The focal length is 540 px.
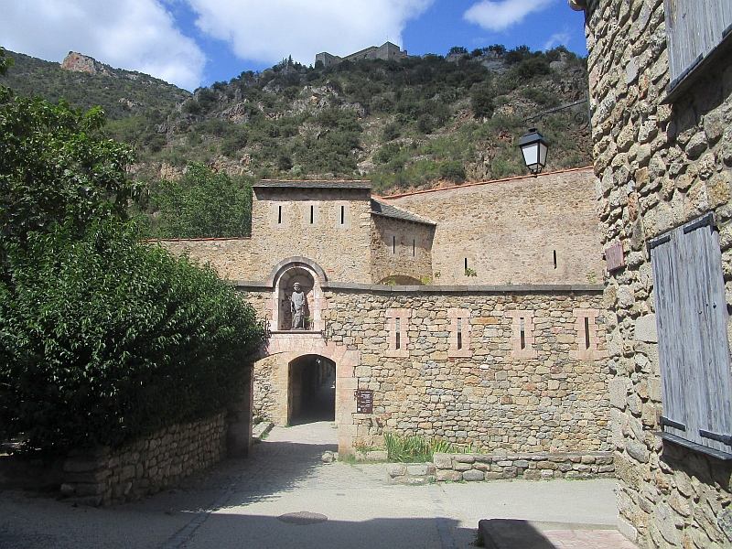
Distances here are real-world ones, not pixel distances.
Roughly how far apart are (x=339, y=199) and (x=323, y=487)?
13.7 meters

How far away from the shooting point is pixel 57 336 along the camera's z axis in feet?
22.6

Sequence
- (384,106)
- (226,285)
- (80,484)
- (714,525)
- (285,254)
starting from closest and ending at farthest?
(714,525) → (80,484) → (226,285) → (285,254) → (384,106)

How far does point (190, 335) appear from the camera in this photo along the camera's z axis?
334 inches

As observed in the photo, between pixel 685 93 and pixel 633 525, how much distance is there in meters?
3.41

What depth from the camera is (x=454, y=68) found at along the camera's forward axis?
79.5 m

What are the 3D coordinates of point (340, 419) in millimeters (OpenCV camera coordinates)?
(-550, 3170, 11758)

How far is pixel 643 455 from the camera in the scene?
4.27 meters

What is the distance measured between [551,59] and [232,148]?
41504 mm

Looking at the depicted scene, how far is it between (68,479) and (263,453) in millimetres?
6330

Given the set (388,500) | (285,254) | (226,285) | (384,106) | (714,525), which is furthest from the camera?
(384,106)

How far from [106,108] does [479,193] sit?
238 ft

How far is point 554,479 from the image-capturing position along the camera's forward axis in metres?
9.94

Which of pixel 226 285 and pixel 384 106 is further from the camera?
pixel 384 106

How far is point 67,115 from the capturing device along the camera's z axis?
11.7 meters

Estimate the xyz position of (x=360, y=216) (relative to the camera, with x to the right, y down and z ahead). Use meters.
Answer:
(-0.20, -2.31, 21.39)

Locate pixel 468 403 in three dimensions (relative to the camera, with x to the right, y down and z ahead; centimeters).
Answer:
(223, 283, 1175)

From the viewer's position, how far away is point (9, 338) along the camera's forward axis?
22.0 feet

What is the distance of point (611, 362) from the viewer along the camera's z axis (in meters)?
4.87

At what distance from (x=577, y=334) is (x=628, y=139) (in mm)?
8198

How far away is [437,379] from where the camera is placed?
1180 cm

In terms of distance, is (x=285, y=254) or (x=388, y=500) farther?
(x=285, y=254)
